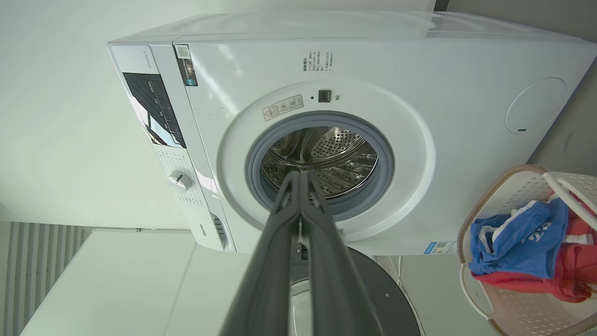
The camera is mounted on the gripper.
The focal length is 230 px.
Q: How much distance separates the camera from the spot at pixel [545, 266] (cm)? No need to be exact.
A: 34
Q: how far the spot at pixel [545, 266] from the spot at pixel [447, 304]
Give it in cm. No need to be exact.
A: 61
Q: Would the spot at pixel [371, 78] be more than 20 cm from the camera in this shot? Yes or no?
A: Yes.
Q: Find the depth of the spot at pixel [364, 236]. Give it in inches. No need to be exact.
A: 26
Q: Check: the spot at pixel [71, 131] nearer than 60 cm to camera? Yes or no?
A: No.
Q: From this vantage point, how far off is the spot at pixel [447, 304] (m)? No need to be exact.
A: 0.81
